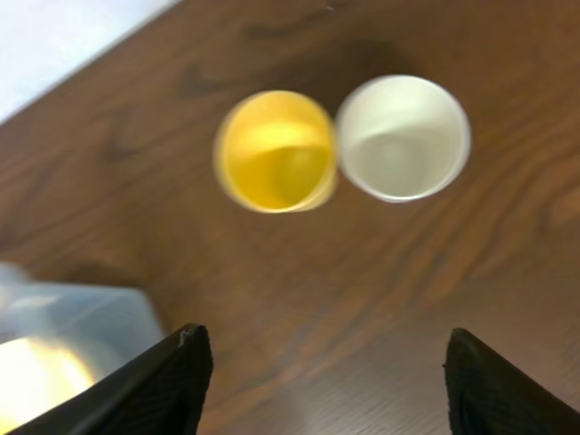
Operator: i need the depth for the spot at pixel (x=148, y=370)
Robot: 7.1cm.
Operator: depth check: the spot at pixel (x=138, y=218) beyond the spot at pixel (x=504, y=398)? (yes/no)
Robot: Yes.
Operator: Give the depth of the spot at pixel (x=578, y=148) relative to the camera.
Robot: 27.8cm.
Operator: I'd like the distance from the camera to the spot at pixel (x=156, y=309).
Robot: 34.4cm.
